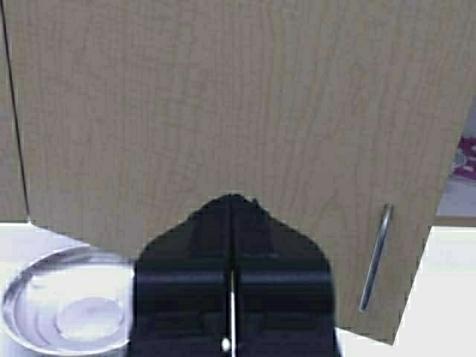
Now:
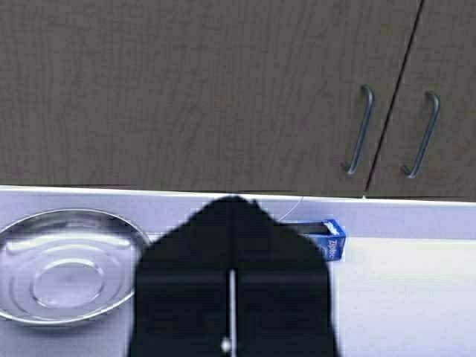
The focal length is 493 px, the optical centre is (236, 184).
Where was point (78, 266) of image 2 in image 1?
[100, 300]
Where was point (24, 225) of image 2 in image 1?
[48, 261]
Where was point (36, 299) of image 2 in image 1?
[60, 331]
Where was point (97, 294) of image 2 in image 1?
[117, 328]
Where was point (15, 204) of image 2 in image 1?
[41, 241]
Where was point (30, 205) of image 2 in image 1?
[54, 242]
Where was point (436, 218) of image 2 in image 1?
[447, 251]
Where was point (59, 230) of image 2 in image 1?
[82, 266]
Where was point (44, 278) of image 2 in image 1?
[67, 313]
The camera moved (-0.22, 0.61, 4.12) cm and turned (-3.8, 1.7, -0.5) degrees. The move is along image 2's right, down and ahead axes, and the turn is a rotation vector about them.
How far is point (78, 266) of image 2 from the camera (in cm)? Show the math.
In image 1: (100, 300)
Lens distortion: small
Corrected for the turn = (100, 300) rotated by (3.8, -1.7, 0.5) degrees = (85, 266)
Parallax in x = 85 − 78 = 7 px, too small to triangulate
Estimated depth ≈ 85.5 cm
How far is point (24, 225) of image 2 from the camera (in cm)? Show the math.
In image 1: (48, 261)
Lens distortion: small
Corrected for the turn = (48, 261) rotated by (3.8, -1.7, 0.5) degrees = (32, 227)
Parallax in x = 32 − 24 = 8 px, too small to triangulate
Estimated depth ≈ 86.0 cm
